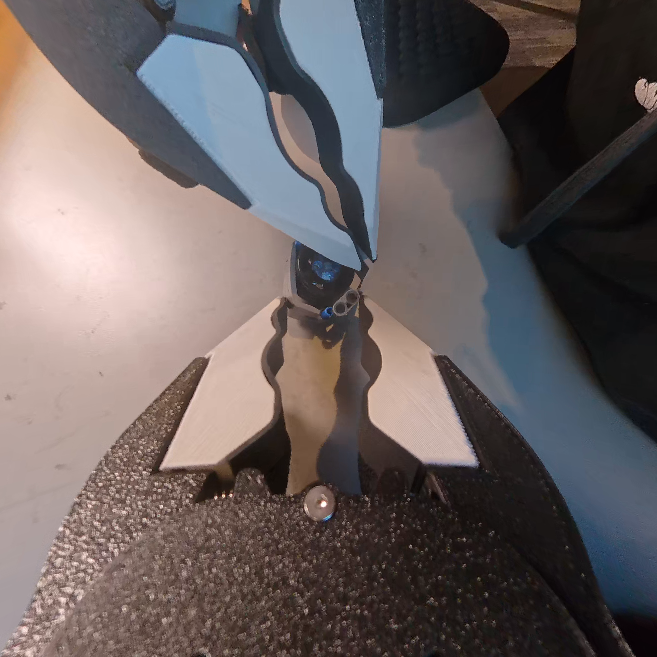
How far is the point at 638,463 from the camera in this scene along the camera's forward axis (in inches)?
6.00

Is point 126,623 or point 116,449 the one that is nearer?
point 126,623

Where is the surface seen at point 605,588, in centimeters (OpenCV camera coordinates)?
(13.3, 12.5, 13.2)

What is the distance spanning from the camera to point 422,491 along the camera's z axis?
2.61 inches

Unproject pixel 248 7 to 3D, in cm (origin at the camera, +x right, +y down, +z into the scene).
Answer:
(-4.5, -18.0, 15.4)

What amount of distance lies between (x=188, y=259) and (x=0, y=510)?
14.9 centimetres

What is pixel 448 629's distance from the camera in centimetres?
3.8

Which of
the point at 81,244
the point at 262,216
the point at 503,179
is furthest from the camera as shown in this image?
the point at 503,179

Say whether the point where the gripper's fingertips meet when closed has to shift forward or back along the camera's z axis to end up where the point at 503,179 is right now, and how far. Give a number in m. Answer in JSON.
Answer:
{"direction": "forward", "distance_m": 0.062}

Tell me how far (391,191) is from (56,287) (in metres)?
0.224

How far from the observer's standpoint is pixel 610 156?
0.379 ft

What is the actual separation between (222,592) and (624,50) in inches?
10.09

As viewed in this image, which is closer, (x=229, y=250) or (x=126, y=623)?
(x=126, y=623)

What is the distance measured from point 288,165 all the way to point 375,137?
0.117ft

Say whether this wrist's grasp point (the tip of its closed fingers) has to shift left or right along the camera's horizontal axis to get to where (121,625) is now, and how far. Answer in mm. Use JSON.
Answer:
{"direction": "left", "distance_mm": 29}

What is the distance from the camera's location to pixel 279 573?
0.143 ft

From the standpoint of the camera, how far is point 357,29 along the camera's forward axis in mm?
83

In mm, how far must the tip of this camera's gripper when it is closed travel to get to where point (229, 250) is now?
78

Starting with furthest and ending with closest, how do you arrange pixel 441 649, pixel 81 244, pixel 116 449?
pixel 81 244
pixel 116 449
pixel 441 649

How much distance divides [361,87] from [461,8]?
28.8cm

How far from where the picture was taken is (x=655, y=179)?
123 mm

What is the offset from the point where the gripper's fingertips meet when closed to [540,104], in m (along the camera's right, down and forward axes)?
(0.164, -0.159, 0.060)

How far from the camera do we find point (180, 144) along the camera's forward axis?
0.078 meters

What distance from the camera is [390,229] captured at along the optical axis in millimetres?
193

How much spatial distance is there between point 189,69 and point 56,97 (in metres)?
0.246

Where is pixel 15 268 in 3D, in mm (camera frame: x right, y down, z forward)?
(-186, -36, 164)
